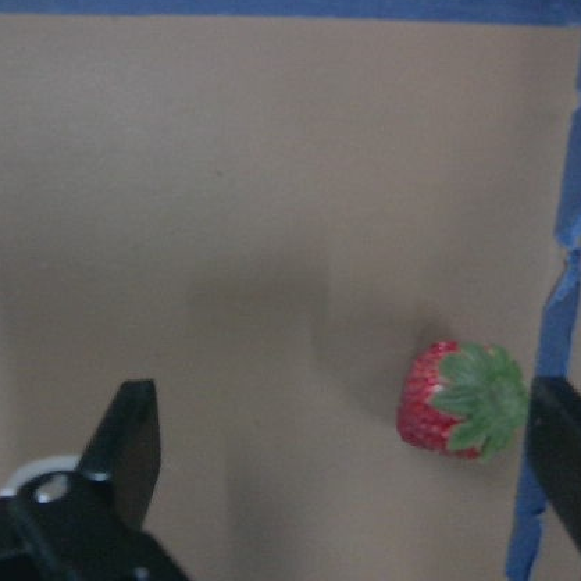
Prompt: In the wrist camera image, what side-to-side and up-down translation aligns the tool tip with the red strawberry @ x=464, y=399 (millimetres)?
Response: Roughly 31 mm right and 0 mm up.

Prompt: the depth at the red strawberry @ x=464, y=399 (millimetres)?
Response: It's 161 mm away.

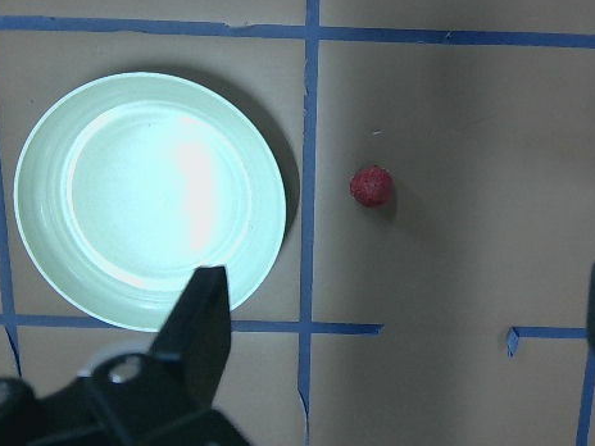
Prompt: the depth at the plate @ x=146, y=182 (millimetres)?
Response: It's 452 mm away.

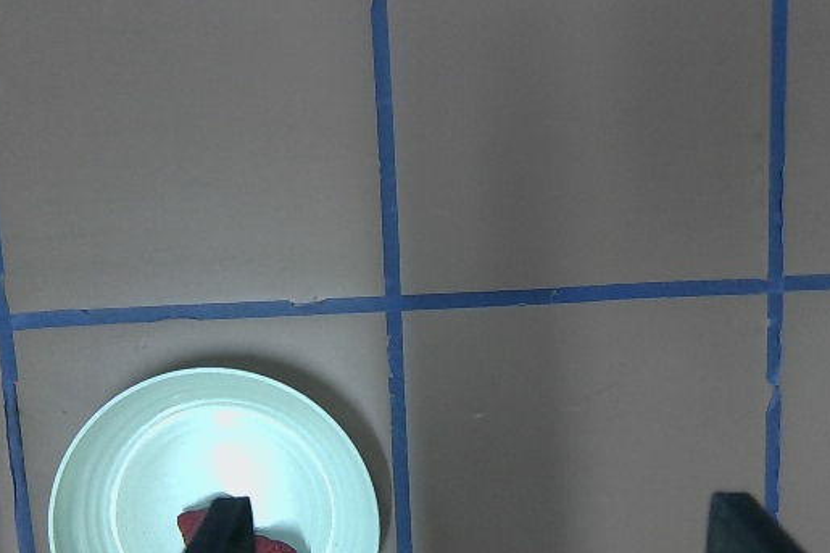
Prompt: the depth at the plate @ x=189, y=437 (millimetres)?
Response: It's 462 mm away.

